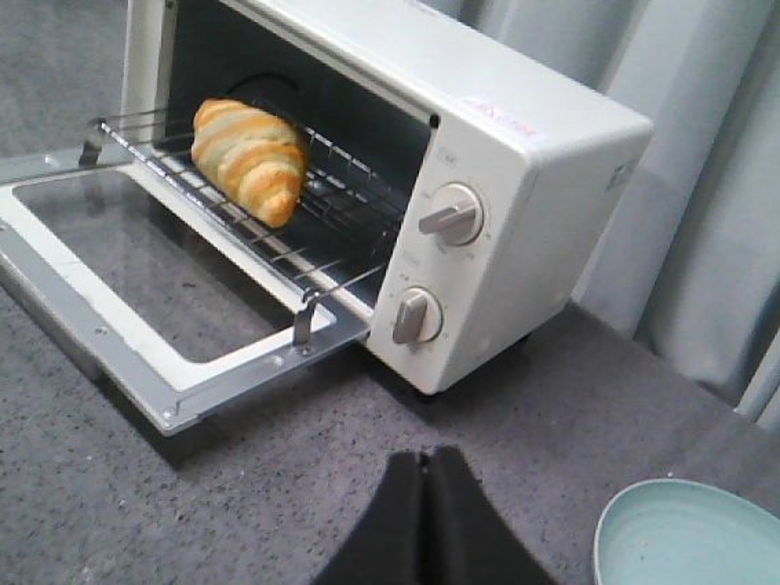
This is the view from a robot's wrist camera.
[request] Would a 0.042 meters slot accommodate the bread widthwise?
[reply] no
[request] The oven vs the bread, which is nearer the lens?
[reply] the oven
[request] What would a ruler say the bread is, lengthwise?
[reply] approximately 0.098 meters
